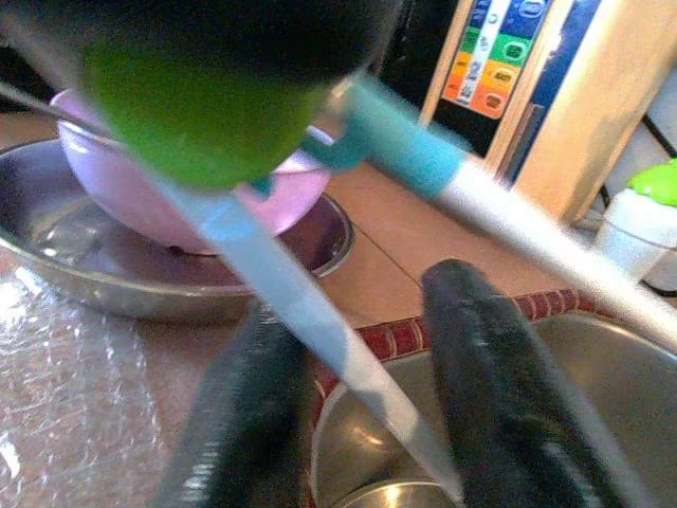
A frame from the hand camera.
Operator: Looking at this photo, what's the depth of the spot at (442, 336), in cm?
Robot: 8 cm
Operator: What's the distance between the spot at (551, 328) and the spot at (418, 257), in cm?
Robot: 11 cm
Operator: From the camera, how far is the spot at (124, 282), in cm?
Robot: 15 cm
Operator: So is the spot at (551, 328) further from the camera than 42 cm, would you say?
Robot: nope
